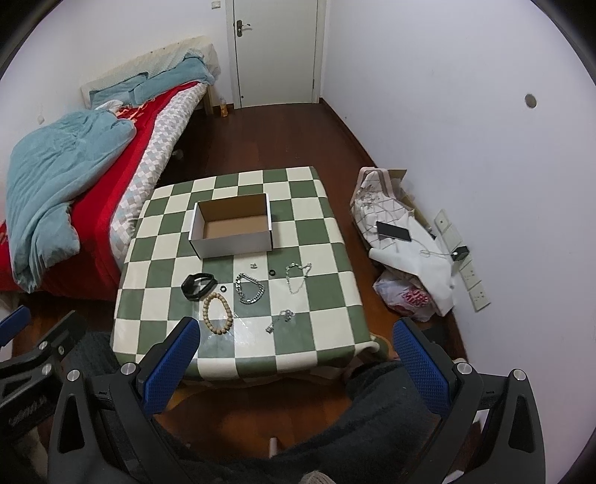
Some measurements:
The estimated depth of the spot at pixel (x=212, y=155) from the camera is 1.516 metres.
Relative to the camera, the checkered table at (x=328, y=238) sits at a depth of 0.546 metres.
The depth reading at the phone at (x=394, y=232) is 0.871 metres.
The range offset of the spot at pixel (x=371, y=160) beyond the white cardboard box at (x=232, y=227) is 0.843 metres.
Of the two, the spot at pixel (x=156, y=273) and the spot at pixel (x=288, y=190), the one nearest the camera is the spot at pixel (x=156, y=273).
